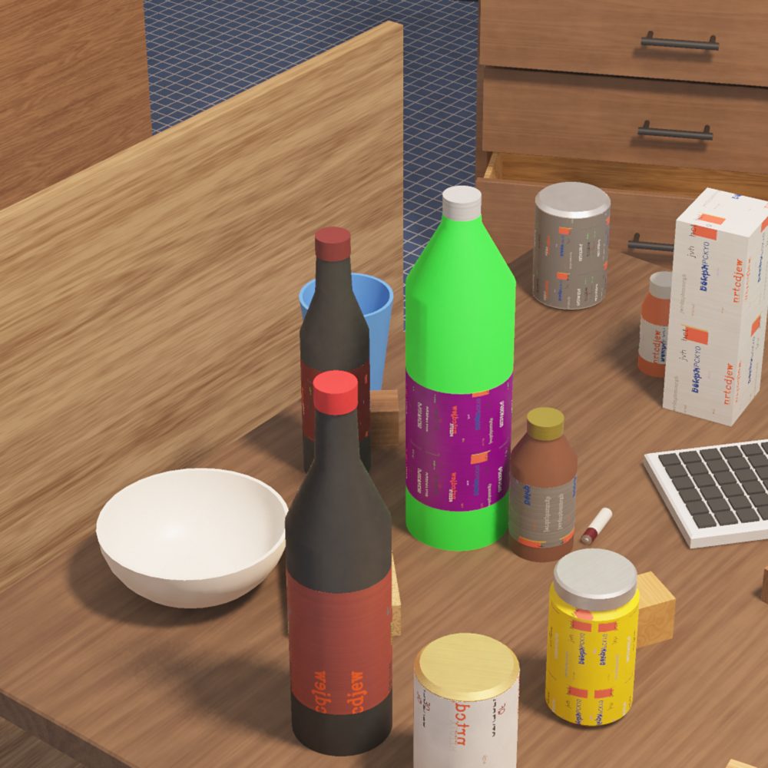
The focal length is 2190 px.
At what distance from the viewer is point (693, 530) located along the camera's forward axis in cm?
183.2

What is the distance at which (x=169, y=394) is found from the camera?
2.24 metres

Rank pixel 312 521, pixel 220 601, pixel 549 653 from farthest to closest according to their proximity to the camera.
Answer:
pixel 220 601, pixel 549 653, pixel 312 521

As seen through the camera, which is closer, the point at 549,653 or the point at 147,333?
the point at 549,653

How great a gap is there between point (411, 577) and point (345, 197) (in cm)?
67.9

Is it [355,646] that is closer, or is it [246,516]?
[355,646]

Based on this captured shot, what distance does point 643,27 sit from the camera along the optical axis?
3.03 meters

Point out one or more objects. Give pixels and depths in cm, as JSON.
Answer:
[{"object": "cube", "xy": [384, 418], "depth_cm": 195.5}, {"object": "battery", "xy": [596, 526], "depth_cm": 184.5}]

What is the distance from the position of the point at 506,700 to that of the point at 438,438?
12.44 inches

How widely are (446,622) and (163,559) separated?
246 millimetres

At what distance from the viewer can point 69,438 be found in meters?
2.14

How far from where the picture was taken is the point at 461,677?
1519mm

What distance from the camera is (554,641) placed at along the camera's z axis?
1615 millimetres

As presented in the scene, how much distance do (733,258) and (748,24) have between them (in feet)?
3.85

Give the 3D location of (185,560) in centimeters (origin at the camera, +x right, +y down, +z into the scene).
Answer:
(-16.5, 14.6, 181.7)

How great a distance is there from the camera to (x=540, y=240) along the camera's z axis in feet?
7.06

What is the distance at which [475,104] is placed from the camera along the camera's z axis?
13.628 feet

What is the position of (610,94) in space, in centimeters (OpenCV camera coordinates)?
(32.5, -41.6, 313.9)
